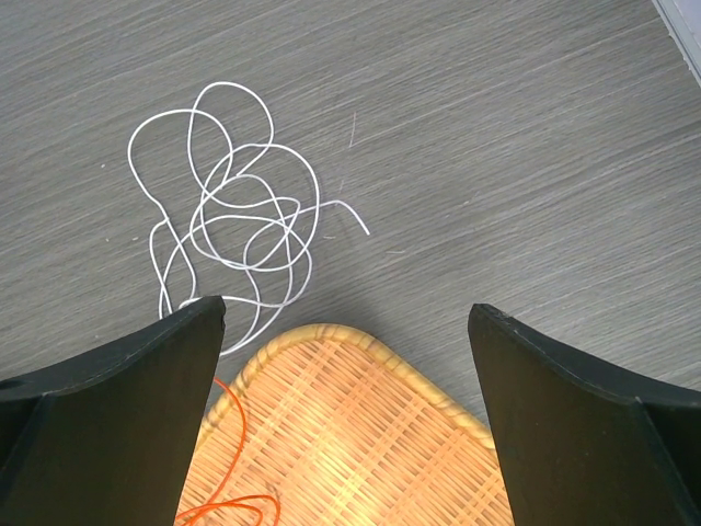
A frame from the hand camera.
The surface at <34, 217> — depth?
Answer:
Maybe 320 millimeters.
Please compare the surface at <47, 113> and the surface at <584, 350> and say which is nearer to the camera.
Answer:
The surface at <584, 350> is closer.
If I'm looking through this camera, how far away is the surface at <489, 195>?
Answer:
Estimated at 296 millimeters.
Please tell me the depth of the surface at <37, 344> as seen from the camera.
Answer:
306 millimeters, roughly.
Give me the range from the camera to the surface at <77, 36>.
Answer:
It's 339 millimeters away.
